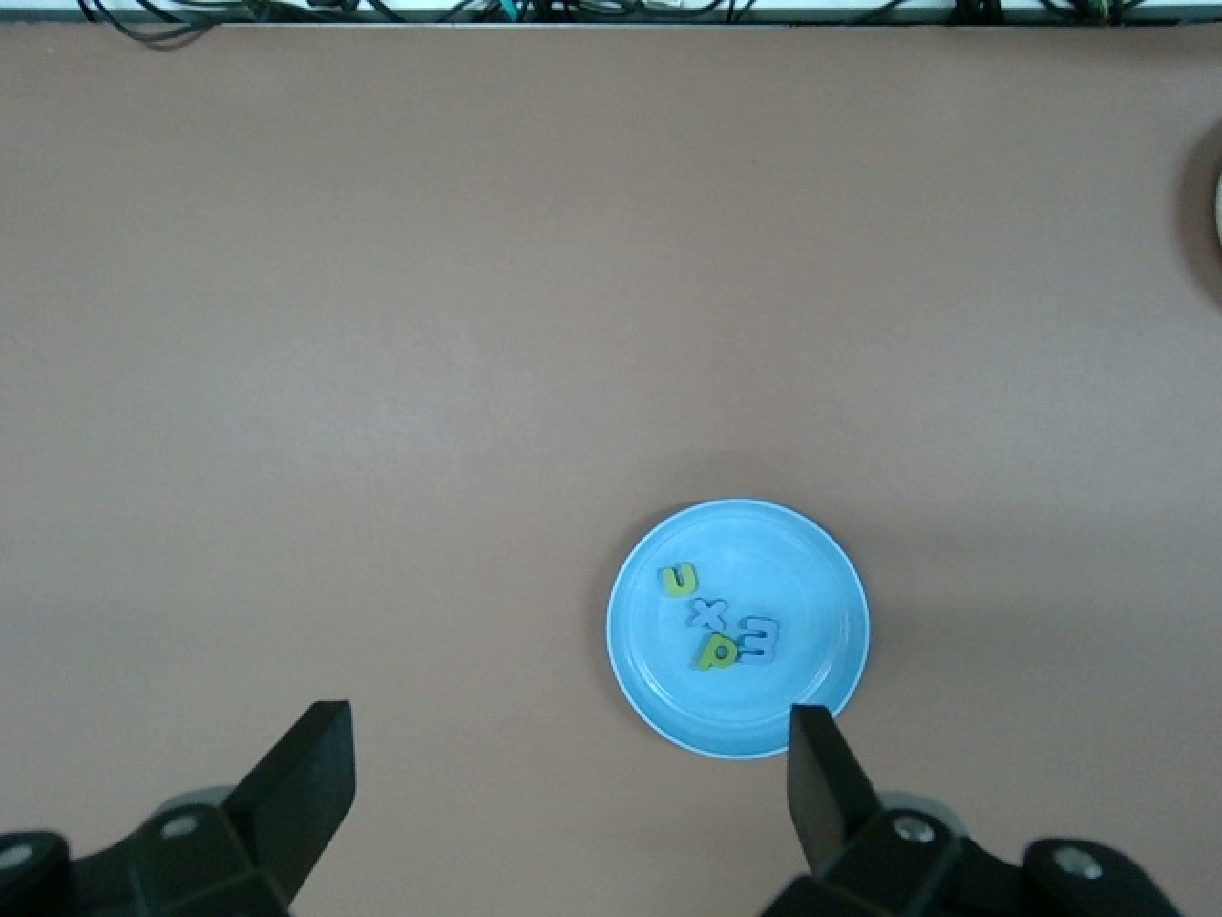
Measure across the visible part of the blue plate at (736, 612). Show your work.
Actual span ≈ 20.0 cm
Edges: (629, 700), (843, 553)
Span in pixels = √((843 − 629)² + (700 − 553)²) = 260 px
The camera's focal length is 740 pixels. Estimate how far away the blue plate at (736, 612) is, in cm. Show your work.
Distance = focal length × actual span / span in pixels = 740 × 20.0 / 260 = 56.9 cm
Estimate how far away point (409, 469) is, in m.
0.598
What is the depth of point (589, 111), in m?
0.593
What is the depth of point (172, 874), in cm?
9.3
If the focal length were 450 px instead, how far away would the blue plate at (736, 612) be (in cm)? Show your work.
Distance = focal length × actual span / span in pixels = 450 × 20.0 / 260 = 34.6 cm
